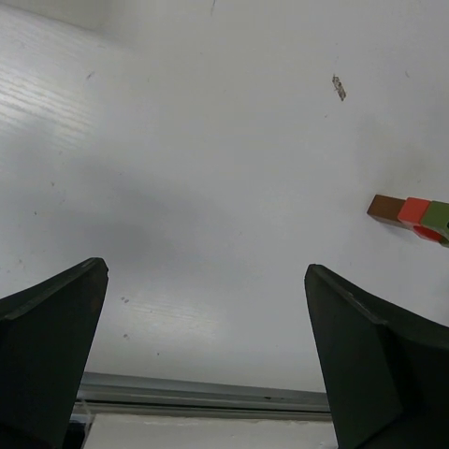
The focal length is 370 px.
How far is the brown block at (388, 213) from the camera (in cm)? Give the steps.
Real size ≈ 3.6 cm
Edge pixels: (386, 224), (392, 197)
Size in the image = √((392 − 386)² + (224 − 197)²) = 28 px
Depth = focal length × real size ÷ size in the image = 370 × 3.6 ÷ 28 = 47.6 cm
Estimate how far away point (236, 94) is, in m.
0.372
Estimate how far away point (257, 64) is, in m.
0.375
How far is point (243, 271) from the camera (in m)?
0.428
